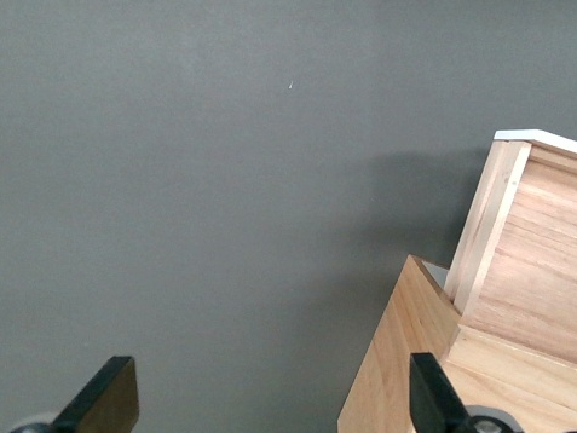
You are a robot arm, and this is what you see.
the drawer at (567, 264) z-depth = 487 millimetres
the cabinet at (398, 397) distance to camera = 464 millimetres
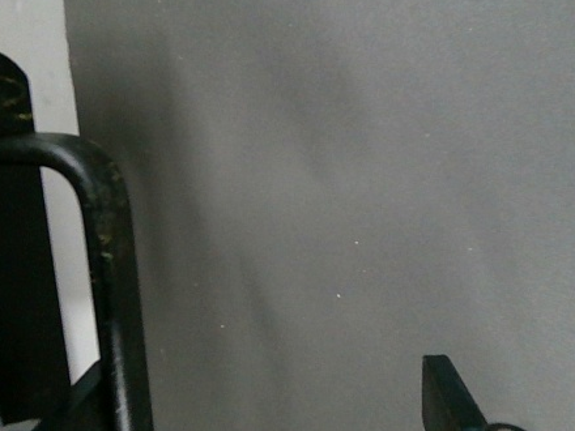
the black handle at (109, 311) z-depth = 129 millimetres
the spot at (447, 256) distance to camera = 265 millimetres
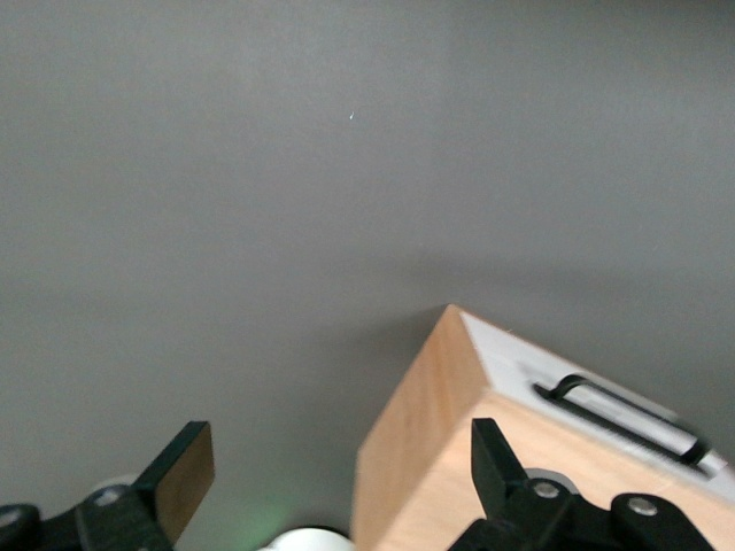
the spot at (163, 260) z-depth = 562 millimetres
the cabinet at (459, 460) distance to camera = 381 millimetres
